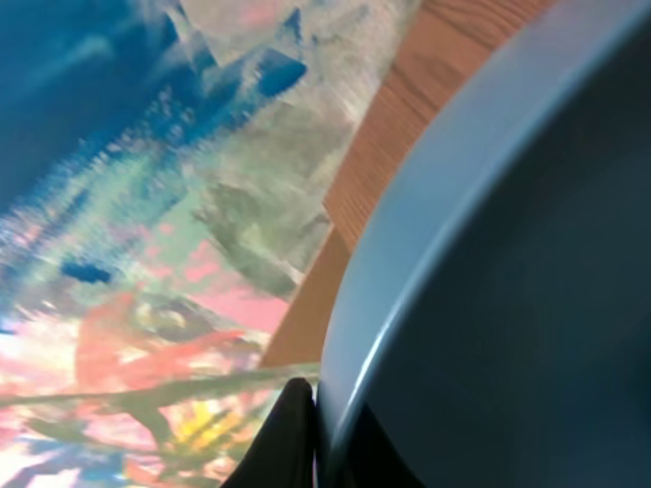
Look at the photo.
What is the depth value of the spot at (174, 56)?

42.2 cm.

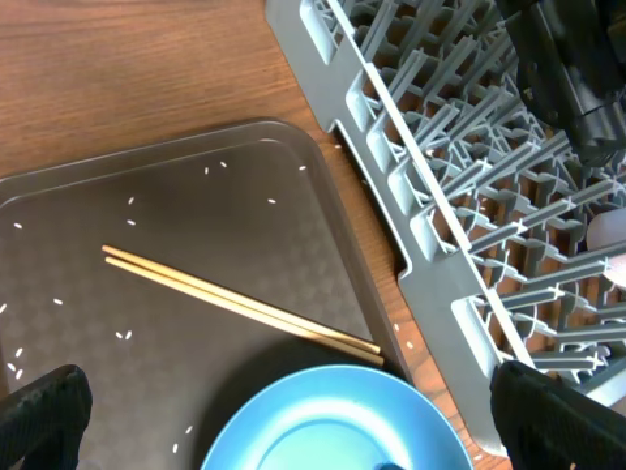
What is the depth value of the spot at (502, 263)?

39.0 cm.

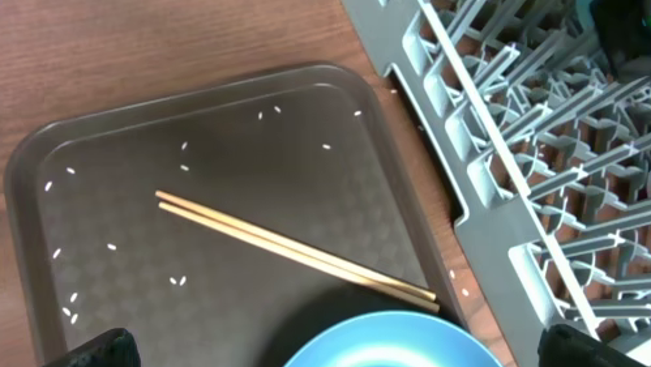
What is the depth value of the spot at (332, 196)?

36.1 cm.

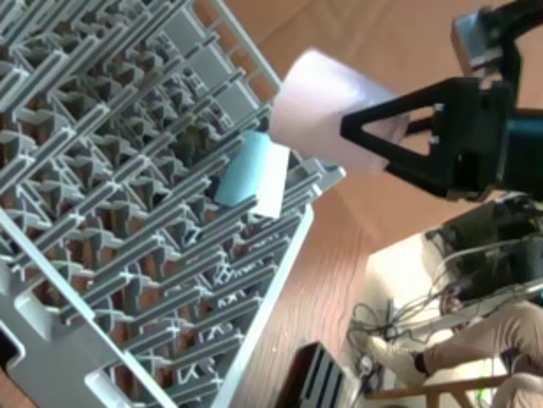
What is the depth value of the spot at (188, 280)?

56.2 cm.

